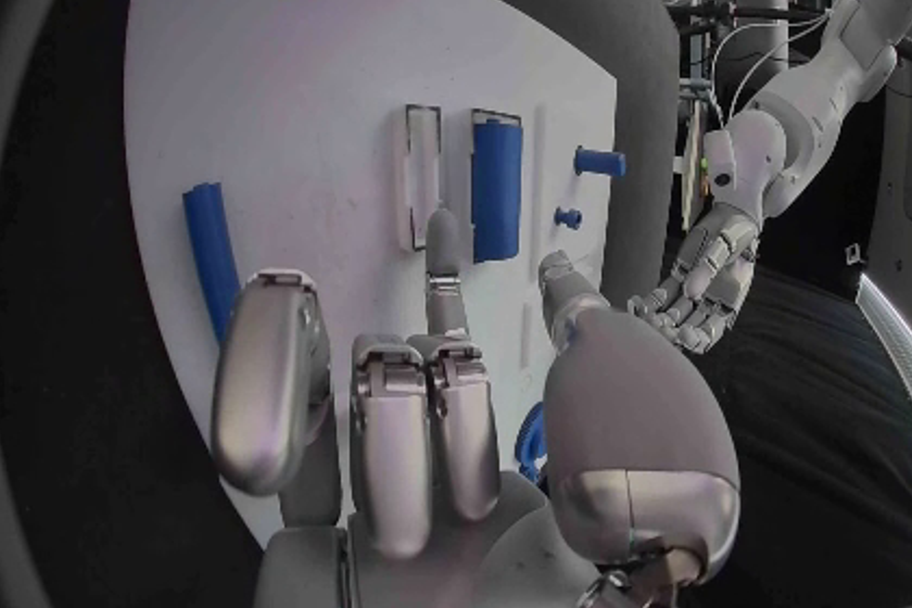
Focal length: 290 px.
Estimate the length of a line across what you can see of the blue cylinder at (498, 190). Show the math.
Real span ≈ 2.5 cm
Edge pixels: (471, 190), (519, 191)
Apparent span = √((519 - 471)² + (191 - 190)²) = 48 px
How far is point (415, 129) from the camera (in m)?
0.119
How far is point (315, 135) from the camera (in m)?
0.097
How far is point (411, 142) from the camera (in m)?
0.120
